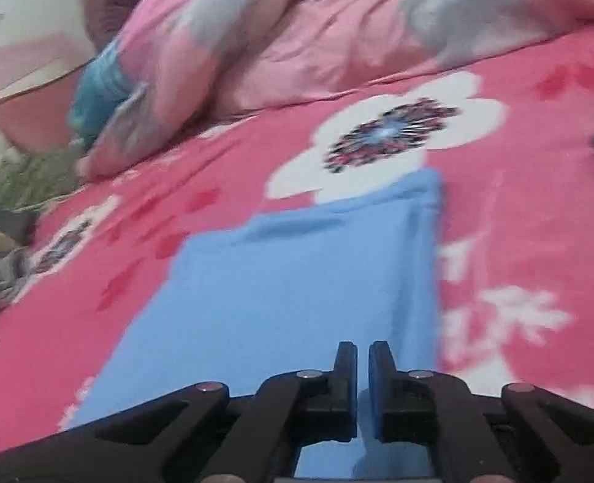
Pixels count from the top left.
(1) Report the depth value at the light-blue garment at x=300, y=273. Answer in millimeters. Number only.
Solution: 273
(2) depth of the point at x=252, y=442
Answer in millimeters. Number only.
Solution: 70
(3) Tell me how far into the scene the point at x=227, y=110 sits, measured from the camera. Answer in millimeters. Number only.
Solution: 824
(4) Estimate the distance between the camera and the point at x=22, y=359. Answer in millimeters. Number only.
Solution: 429
